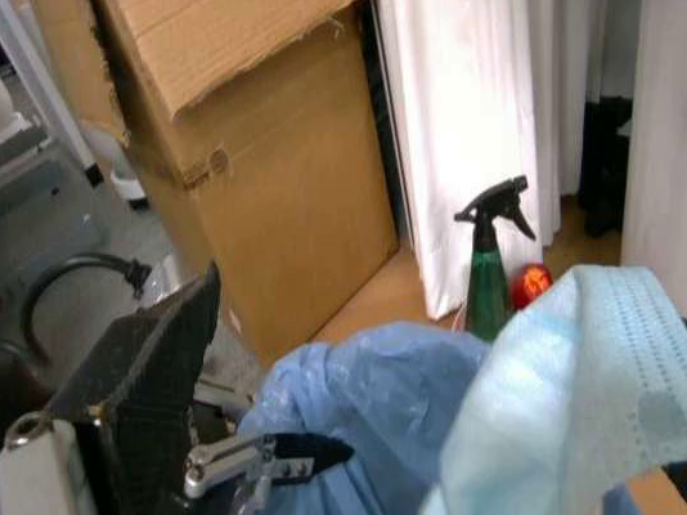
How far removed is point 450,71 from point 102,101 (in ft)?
1.485

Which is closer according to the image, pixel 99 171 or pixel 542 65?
pixel 542 65

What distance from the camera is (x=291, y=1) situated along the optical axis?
0.560m

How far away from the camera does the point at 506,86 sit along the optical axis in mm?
559

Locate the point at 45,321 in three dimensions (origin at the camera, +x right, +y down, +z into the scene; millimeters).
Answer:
(-827, 133, 1169)

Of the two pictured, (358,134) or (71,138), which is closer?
(358,134)

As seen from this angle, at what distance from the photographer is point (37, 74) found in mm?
1628

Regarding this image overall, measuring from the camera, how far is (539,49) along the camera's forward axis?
56.0 centimetres

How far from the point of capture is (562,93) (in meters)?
0.687

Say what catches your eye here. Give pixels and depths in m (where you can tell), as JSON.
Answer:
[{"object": "cardboard box", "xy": [223, 133], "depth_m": 0.599}, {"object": "mask", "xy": [584, 393]}]

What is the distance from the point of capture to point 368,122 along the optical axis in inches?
29.93

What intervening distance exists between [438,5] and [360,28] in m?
0.194

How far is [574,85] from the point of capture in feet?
2.328

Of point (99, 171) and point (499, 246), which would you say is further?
point (99, 171)

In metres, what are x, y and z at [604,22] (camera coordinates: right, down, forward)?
(0.533, -0.360, 0.853)

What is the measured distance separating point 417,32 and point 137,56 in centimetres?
34.2

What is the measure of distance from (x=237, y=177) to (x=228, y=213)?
4.3 centimetres

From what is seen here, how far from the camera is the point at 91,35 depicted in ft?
1.579
